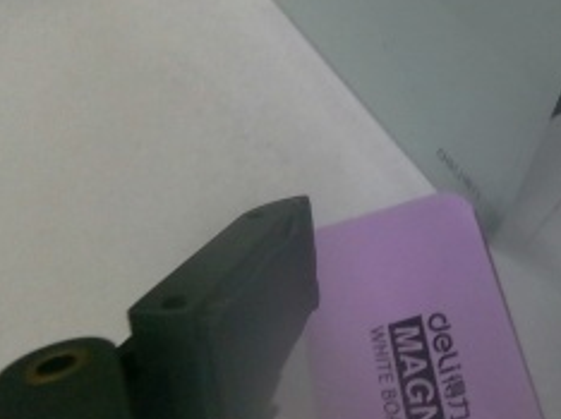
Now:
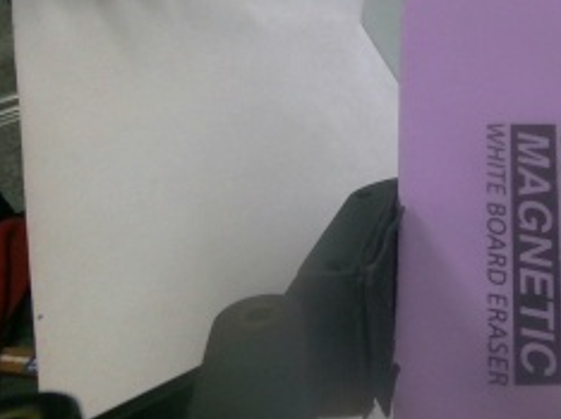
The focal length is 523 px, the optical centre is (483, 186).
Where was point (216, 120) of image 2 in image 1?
[50, 83]
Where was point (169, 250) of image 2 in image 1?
out of view
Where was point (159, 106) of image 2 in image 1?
out of view
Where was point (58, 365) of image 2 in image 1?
out of view
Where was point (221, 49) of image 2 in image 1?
out of view
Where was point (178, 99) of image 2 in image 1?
out of view
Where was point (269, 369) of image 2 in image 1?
on the gripper
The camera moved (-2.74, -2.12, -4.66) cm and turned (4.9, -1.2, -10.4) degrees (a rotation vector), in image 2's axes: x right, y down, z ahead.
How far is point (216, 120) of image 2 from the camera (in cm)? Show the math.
Same point in image 1: (50, 83)
Lens distortion: small
With the camera's turn undone = (50, 83) rotated by (-4.9, 1.2, 10.4) degrees = (97, 57)
Shift in x = 97 - 216 = -119 px
Pixels from centre = 97 - 483 = -386 px
Depth = (focal length × move right - pixels from centre × move ahead) / shift = (523 × (-2.74) - (-386) × (-4.66)) / (-119) = (-1433.02 - 1798.76) / (-119) = -3231.78 / (-119) = 27.2 cm
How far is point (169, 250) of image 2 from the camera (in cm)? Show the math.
Same point in image 1: out of view, so can't triangulate
Estimated depth ≈ 22.4 cm
